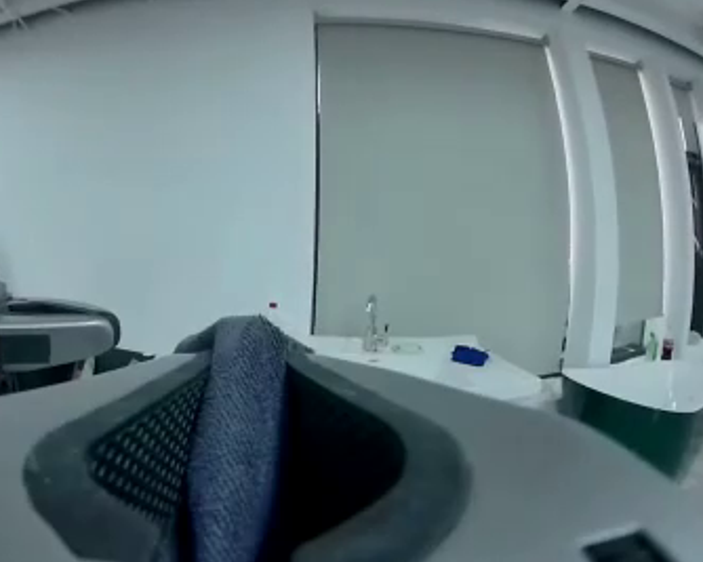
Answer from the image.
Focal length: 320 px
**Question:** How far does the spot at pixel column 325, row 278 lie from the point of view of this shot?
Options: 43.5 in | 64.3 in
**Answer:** 64.3 in

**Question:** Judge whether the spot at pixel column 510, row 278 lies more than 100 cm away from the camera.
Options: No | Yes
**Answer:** Yes

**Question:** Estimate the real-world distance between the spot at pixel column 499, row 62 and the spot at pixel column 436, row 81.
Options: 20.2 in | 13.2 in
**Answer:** 20.2 in

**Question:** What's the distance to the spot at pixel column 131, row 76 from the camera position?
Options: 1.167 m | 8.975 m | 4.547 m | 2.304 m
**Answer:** 1.167 m

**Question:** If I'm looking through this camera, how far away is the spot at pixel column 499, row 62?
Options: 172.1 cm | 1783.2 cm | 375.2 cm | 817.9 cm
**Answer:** 172.1 cm

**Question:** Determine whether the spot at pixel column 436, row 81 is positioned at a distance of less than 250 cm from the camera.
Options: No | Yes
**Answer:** Yes

